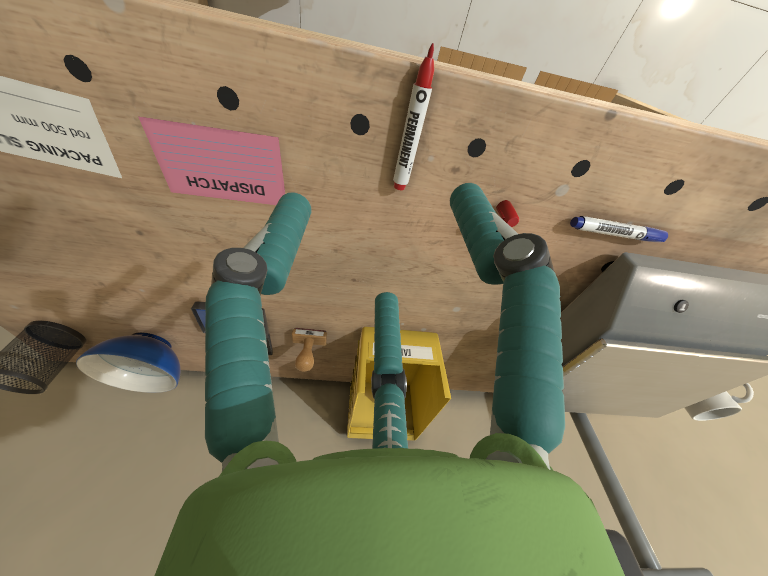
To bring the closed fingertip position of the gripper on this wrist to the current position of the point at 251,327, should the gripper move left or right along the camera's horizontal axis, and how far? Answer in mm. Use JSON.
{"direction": "left", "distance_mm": 33}

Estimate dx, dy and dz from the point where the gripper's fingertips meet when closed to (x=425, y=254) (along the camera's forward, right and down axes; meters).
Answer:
(0.256, 0.058, -0.030)

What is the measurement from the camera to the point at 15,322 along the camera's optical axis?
49.0cm

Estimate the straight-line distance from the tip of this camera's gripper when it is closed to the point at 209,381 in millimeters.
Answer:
86

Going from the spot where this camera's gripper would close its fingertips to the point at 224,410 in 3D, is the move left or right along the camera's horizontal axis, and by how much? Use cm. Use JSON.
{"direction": "left", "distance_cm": 3.2}

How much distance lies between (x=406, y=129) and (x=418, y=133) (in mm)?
12

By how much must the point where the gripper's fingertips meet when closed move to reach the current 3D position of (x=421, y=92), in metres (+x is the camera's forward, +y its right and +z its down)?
(0.106, 0.032, -0.149)

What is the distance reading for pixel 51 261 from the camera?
15.30 inches

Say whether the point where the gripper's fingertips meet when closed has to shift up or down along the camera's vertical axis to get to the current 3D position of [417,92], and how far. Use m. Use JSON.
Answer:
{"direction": "up", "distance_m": 0.150}

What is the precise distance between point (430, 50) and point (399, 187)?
11.4 centimetres

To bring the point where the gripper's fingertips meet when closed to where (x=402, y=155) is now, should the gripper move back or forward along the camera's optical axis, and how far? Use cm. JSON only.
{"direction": "forward", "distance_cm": 14.5}

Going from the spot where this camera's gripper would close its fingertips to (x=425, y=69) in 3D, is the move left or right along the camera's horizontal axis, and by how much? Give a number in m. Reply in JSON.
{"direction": "right", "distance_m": 0.034}

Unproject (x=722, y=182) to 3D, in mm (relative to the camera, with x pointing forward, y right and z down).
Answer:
(312, 382, -119)

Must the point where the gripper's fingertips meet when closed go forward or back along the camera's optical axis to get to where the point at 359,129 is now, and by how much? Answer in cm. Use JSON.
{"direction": "forward", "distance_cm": 14.1}

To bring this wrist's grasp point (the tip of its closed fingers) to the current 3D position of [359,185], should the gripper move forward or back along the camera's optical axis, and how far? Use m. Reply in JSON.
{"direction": "forward", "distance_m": 0.182}

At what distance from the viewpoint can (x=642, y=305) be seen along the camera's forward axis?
0.366 metres

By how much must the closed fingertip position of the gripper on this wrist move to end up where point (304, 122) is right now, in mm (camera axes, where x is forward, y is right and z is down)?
(136, -76, -142)

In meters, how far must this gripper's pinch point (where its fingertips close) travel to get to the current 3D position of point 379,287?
0.304

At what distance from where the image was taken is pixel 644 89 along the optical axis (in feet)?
3.217

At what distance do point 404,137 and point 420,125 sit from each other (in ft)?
0.058
